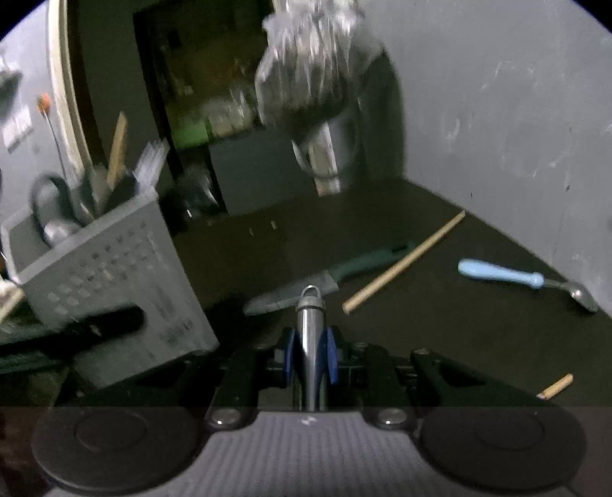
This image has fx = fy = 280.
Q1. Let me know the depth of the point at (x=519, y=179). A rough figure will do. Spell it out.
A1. Two hundred forty-four millimetres

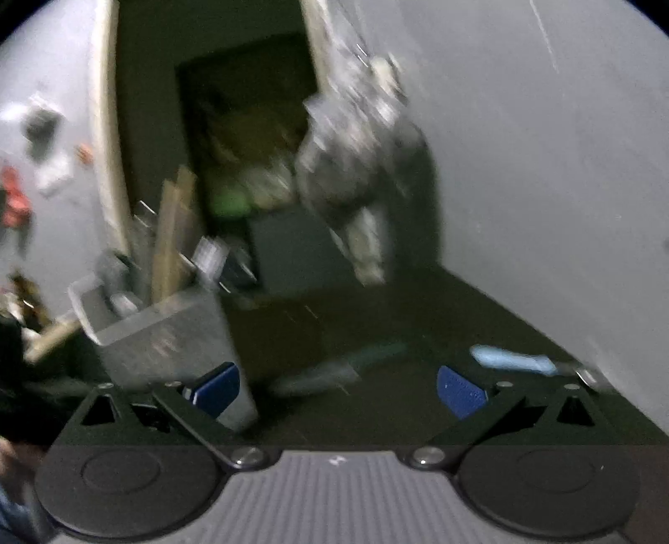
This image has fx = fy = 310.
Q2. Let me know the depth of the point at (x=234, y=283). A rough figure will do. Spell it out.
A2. One thousand eight hundred one millimetres

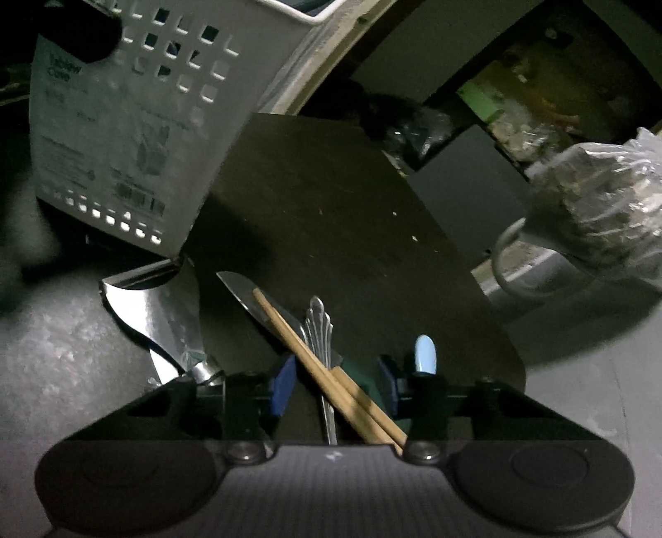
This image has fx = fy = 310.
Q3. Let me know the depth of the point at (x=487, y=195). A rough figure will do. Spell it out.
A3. Eight hundred eighty-nine millimetres

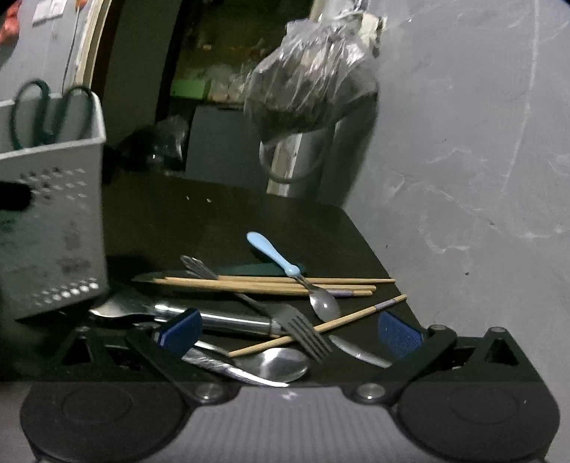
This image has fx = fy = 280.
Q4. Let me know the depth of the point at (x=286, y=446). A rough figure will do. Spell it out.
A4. Thirty-eight millimetres

